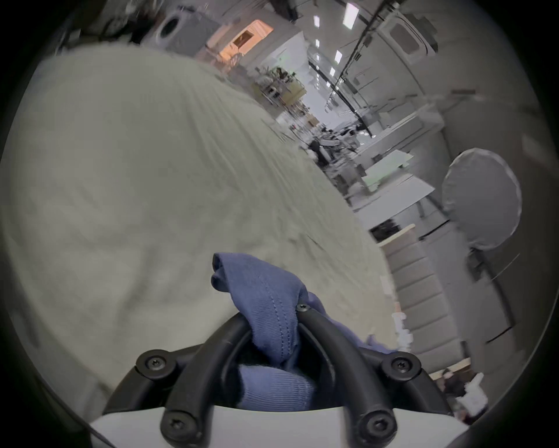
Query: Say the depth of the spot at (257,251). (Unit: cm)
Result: 24.7 centimeters
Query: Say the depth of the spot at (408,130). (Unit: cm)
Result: 421.4 centimeters
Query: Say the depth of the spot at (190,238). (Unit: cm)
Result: 17.5 centimeters
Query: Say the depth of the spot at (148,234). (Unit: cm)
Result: 13.7 centimeters
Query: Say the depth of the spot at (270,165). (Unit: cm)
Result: 45.0 centimeters
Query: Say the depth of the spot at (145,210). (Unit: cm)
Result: 14.4 centimeters
